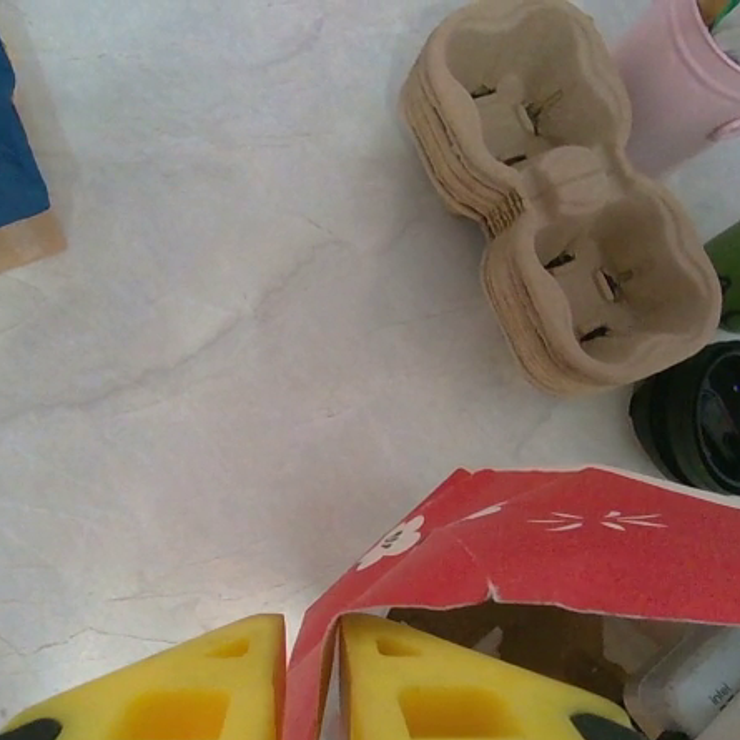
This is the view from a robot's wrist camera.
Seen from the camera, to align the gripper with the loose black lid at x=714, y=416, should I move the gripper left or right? Right.
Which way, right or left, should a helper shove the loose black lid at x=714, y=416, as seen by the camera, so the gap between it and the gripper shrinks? Left.
